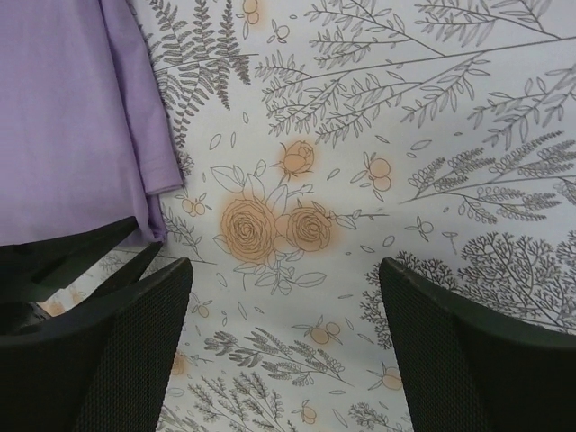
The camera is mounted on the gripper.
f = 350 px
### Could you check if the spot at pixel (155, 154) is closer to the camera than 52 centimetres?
Yes.

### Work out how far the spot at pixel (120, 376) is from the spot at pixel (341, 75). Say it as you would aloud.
Fifteen centimetres.

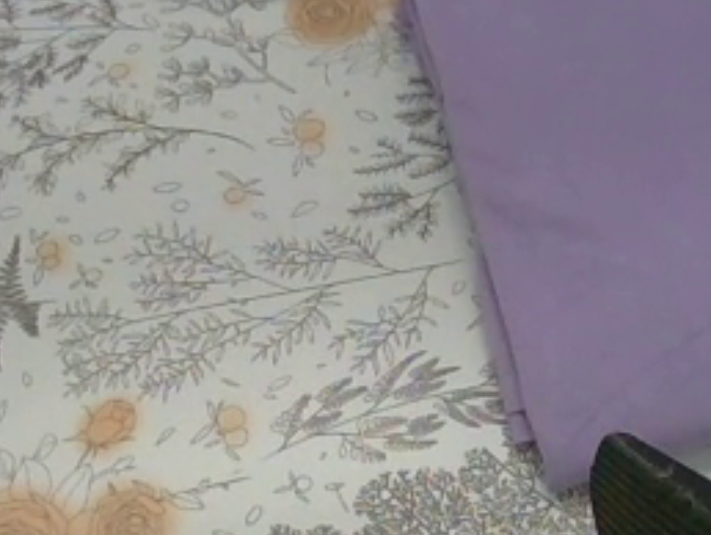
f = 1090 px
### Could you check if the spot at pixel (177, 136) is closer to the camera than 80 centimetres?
Yes.

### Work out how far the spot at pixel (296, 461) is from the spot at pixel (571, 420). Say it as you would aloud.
Ten centimetres.

